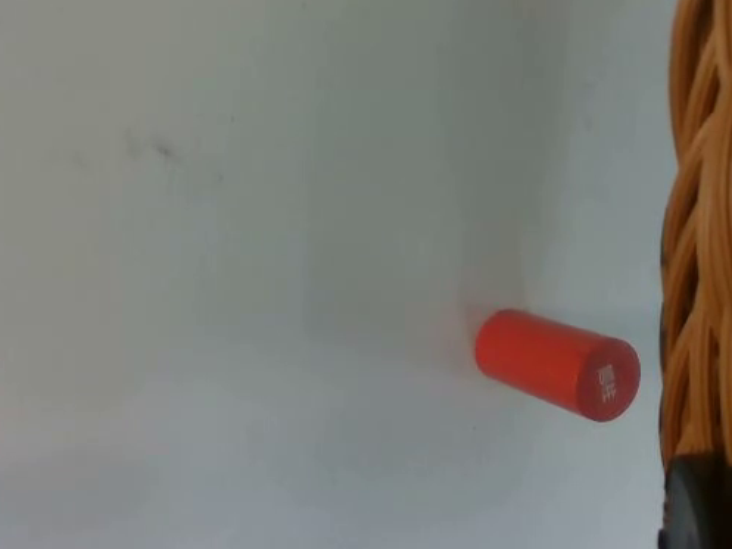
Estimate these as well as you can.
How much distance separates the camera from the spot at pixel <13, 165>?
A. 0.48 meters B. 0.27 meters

B

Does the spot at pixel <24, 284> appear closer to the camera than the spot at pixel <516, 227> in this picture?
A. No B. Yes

B

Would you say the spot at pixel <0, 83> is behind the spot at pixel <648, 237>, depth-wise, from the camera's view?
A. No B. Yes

A

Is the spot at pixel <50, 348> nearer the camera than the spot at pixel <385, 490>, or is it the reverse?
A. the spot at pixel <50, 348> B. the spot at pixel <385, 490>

A

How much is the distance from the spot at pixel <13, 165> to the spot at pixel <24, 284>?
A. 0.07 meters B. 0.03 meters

B

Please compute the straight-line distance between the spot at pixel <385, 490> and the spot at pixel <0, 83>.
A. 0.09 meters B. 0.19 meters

B

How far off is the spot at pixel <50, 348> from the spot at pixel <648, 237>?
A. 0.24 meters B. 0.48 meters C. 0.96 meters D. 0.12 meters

A

